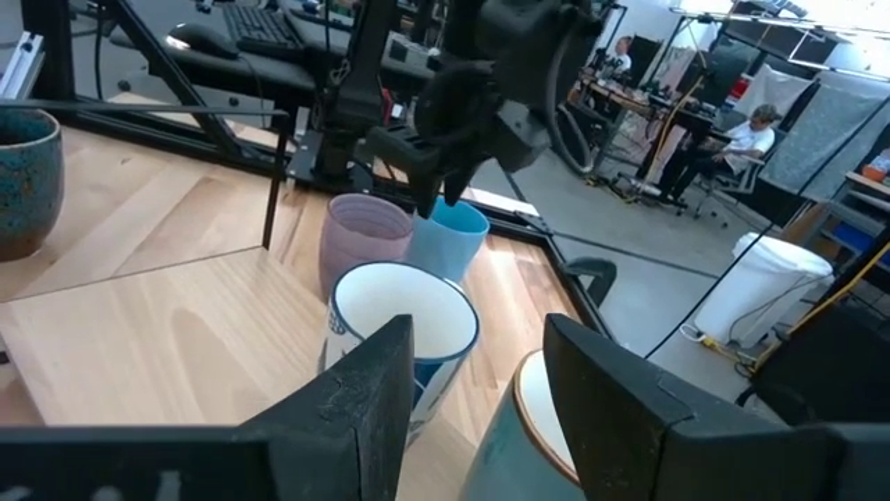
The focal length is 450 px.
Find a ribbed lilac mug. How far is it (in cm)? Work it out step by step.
Location: (369, 227)
Endpoints: (320, 243), (404, 257)
Size in the image = sqrt((404 - 320)**2 + (257 - 243)**2) = 85 px
Real size ~ 8.2 cm
Depth = focal length * real size / size in the image = 450 * 8.2 / 85 = 43.4 cm
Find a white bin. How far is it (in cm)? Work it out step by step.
Location: (780, 270)
Endpoints: (715, 339), (804, 249)
Size in the image = sqrt((804 - 715)**2 + (339 - 249)**2) = 127 px
Real size ~ 66.9 cm
Depth = focal length * real size / size in the image = 450 * 66.9 / 127 = 237.0 cm
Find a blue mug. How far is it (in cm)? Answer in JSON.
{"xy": [449, 234], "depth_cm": 49.6}
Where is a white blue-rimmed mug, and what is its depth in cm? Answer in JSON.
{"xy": [381, 291], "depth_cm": 26.9}
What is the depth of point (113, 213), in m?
0.48
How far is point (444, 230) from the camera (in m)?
0.49
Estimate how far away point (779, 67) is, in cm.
461.2
